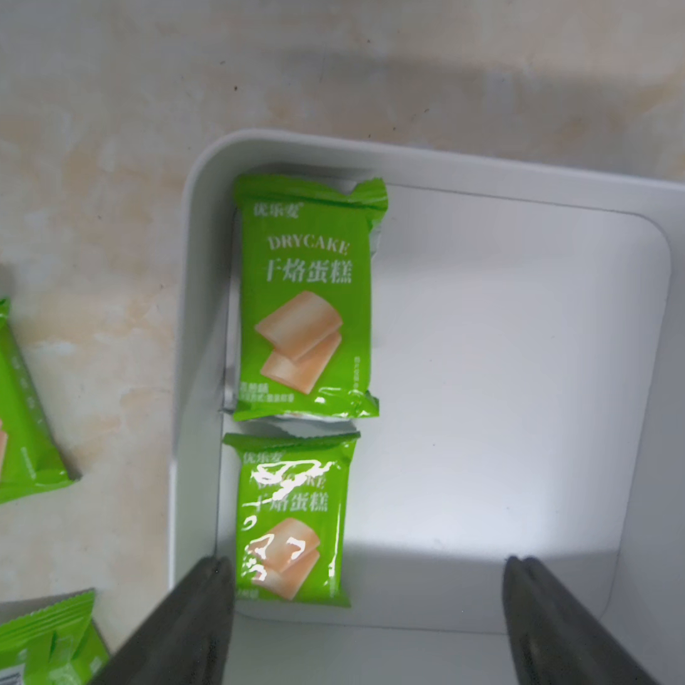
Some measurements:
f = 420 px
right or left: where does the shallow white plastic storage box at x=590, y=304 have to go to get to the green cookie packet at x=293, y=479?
Left.

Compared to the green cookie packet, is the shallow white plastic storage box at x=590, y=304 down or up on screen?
Up.

